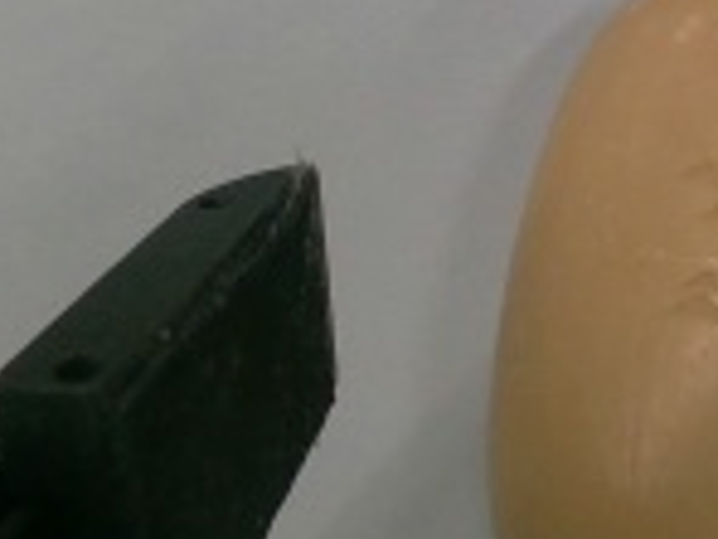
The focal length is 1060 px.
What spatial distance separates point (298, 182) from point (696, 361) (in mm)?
48

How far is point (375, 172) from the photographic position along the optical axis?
0.16m

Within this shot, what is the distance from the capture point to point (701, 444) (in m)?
0.11

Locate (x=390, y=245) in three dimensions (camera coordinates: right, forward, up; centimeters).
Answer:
(0.5, 15.3, 0.4)

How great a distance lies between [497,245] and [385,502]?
0.04 m

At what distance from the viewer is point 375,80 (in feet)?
0.53

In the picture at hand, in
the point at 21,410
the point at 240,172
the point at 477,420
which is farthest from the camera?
the point at 240,172

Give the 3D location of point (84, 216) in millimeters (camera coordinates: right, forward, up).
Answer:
(-39, 167, 8)

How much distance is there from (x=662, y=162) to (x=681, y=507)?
39 mm

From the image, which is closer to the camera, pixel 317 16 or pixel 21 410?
pixel 21 410

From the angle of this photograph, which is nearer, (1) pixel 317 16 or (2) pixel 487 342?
(2) pixel 487 342

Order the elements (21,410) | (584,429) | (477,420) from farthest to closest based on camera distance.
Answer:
1. (477,420)
2. (584,429)
3. (21,410)

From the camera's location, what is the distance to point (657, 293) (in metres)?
0.12

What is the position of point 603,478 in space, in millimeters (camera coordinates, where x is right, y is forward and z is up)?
(27, 115, -23)

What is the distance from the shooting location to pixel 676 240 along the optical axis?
4.60 inches

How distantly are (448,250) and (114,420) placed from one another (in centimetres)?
8.5

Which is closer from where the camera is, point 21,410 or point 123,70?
point 21,410

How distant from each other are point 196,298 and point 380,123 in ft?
0.27

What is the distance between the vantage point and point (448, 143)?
0.510ft

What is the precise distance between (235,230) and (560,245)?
4.8 cm

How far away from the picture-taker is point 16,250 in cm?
16.9

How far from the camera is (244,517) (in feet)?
0.28

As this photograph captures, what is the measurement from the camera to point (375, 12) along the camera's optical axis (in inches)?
6.49
